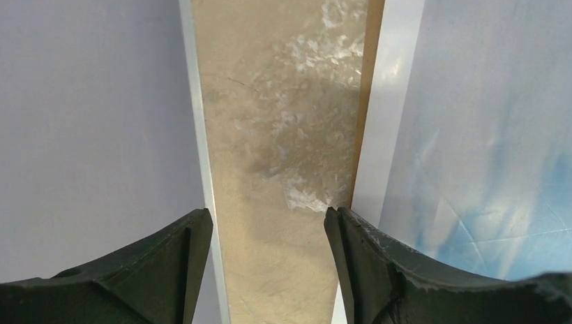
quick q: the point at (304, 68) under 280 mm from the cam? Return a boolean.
True
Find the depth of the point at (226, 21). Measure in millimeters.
150 mm.
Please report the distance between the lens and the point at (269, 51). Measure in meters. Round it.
0.15 m.
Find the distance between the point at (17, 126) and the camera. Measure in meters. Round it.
0.13 m.
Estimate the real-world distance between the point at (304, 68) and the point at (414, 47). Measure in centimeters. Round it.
5 cm.
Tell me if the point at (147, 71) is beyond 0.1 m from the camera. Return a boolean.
True
